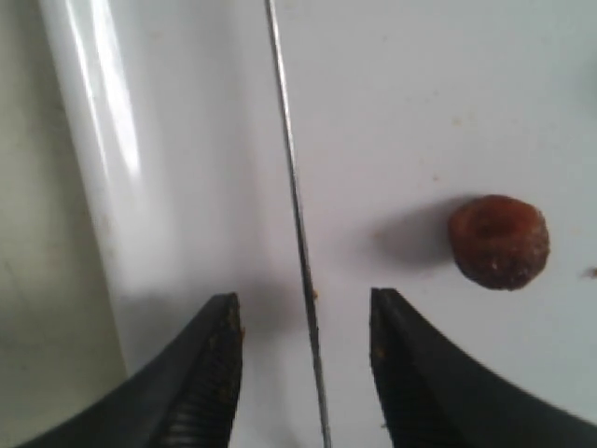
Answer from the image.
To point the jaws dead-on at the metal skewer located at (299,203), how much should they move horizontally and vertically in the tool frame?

1 millimeter to the left; 27 millimeters up

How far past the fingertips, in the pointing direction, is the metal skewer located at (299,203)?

20 millimeters

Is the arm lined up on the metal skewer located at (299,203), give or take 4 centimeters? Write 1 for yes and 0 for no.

1

